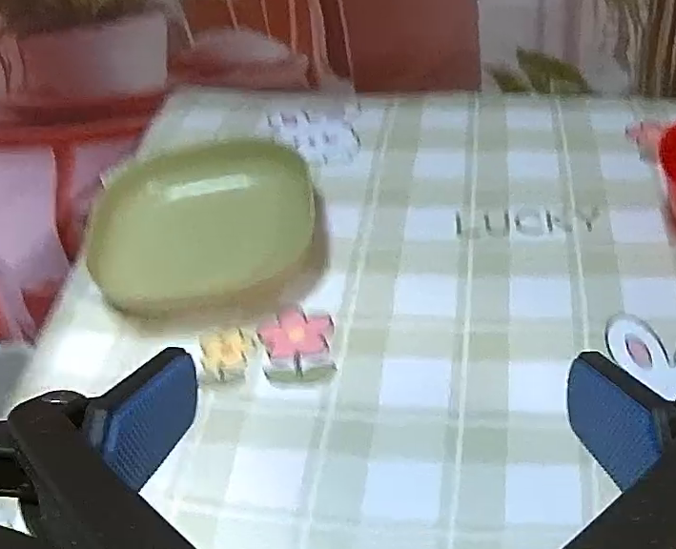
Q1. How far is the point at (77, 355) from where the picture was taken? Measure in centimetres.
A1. That's 39.9 cm.

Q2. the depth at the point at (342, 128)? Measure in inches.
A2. Estimated at 20.4 in.

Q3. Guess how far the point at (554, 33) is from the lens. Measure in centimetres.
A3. About 52.0 cm.

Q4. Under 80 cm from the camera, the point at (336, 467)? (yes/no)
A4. yes

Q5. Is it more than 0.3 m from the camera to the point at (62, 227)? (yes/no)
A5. yes

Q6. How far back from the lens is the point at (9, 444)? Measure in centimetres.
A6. That's 9.0 cm.

